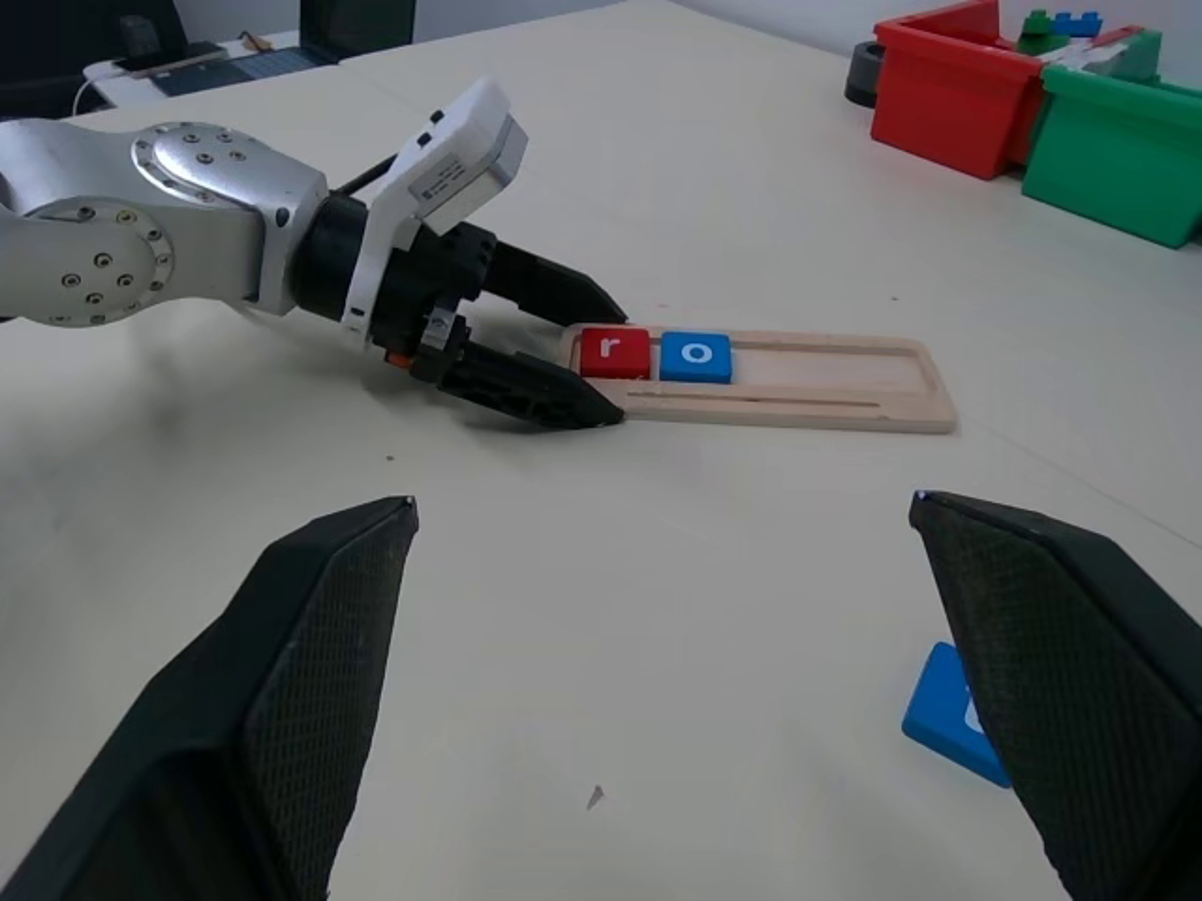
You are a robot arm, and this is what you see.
(1) Which side of the image centre has room free of the long pale wooden tray at 829,380, right or left?
Solution: left
(2) Going by the picture, should the long pale wooden tray at 829,380 be shifted right or left to make it more off-centre?
Solution: right
